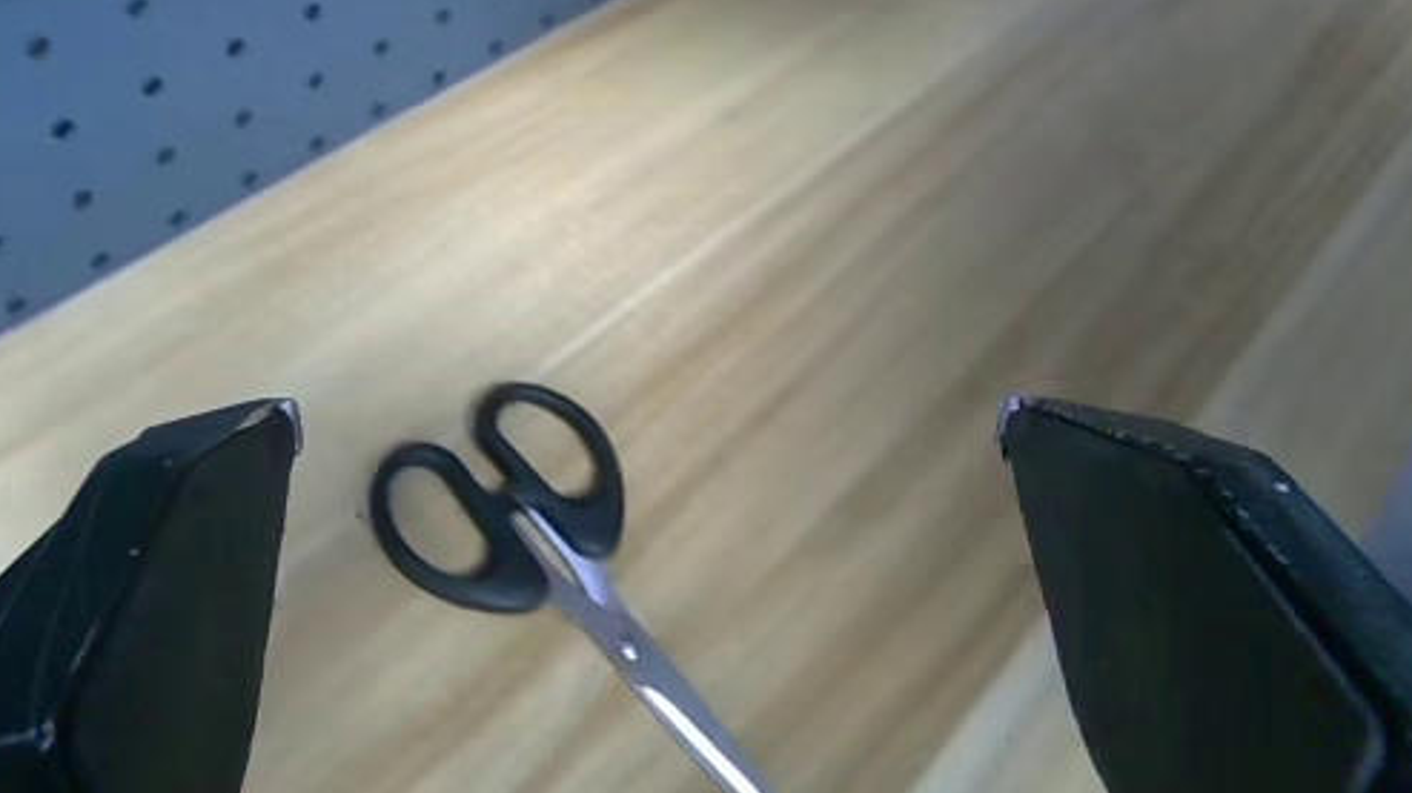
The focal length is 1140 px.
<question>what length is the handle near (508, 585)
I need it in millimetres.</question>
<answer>approx. 53 millimetres</answer>
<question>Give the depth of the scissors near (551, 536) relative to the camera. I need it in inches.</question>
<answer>approx. 11.2 inches</answer>
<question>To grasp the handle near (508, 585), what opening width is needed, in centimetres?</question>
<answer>approx. 3.1 centimetres</answer>
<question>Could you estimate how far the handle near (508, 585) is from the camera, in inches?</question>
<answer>approx. 10.7 inches</answer>
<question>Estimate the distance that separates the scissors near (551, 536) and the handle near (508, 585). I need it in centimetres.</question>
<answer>approx. 1.9 centimetres</answer>
